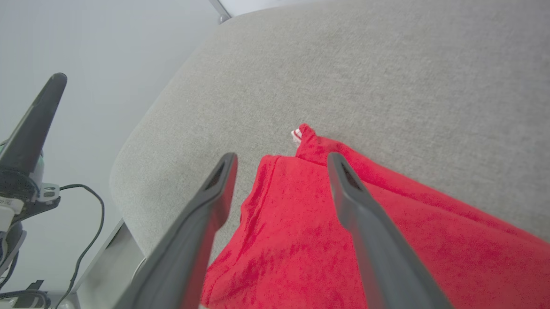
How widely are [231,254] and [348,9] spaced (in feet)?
1.207

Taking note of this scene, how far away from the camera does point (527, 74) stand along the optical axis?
0.553 ft

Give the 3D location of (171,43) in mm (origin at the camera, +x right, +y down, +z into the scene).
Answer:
(-373, -401, 815)

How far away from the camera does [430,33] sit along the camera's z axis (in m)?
0.235

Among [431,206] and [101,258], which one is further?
[101,258]

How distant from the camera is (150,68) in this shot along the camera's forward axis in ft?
2.627

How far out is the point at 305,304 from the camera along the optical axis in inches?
5.59

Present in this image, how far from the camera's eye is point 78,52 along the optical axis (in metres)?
0.657

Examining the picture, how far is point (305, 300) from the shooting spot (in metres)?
0.143

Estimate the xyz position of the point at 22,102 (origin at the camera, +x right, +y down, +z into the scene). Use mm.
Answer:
(-706, -144, 614)

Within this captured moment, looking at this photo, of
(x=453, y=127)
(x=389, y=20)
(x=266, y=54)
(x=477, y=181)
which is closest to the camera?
(x=477, y=181)

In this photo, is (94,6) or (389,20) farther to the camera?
(94,6)

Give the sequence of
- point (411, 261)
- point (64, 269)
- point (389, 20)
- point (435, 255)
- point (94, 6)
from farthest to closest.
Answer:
point (64, 269), point (94, 6), point (389, 20), point (435, 255), point (411, 261)

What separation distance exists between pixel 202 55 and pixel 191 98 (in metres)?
0.152

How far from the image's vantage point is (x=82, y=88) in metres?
0.695

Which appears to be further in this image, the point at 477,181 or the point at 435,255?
the point at 477,181

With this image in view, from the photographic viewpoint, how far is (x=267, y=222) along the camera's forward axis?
18.3 centimetres

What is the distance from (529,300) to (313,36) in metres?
0.347

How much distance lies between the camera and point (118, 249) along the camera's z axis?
94.6cm

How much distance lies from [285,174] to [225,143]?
0.141m

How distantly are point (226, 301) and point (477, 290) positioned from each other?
153 mm

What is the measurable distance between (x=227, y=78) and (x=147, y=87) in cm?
57.3

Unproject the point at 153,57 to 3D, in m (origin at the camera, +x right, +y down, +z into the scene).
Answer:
(-0.427, -0.339, 0.795)
